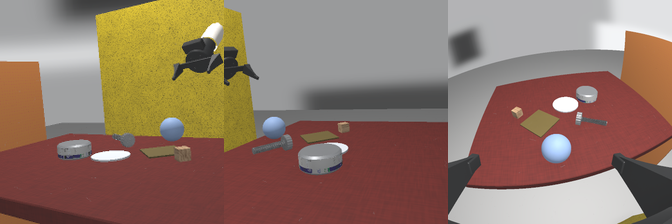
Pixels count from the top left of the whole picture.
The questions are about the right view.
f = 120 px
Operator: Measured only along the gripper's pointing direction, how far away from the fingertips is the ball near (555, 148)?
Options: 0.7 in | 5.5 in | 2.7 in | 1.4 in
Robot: 5.5 in
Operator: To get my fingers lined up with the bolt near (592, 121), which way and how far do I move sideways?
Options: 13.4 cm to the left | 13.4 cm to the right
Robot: 13.4 cm to the right
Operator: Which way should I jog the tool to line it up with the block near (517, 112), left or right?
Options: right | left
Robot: left
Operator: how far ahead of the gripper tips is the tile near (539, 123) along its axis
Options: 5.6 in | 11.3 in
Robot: 11.3 in
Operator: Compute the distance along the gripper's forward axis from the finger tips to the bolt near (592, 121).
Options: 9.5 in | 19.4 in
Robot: 9.5 in
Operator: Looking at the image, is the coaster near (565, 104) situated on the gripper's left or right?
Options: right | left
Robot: right
